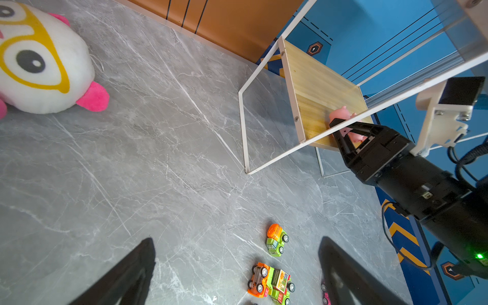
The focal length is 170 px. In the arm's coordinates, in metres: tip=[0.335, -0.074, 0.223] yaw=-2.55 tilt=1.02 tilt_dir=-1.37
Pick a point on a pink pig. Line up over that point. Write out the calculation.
Pink pig: pixel (339, 113)
Spot straight below the gripper: (165, 240)
Offset right in the picture: about 0.216 m
Offset up in the picture: about 0.180 m
Picture right, in the arm's axes = (cos(yaw), sin(yaw)) = (cos(-2.55), sin(-2.55)) = (-0.830, -0.558)
Picture up, in the arm's axes = (-sin(yaw), cos(yaw)) = (0.558, -0.830)
Move = offset right * picture right + offset up * picture up = 0.216 * (-0.830, -0.558) + 0.180 * (0.558, -0.830) = (-0.079, -0.270) m
Target = tip + move = (0.335, -0.074) + (-0.079, -0.270) = (0.256, -0.344) m
Distance to move = sqrt((-0.079)^2 + (-0.270)^2) = 0.281 m
Already lined up (within 0.02 m)? 0.281 >= 0.02, so no
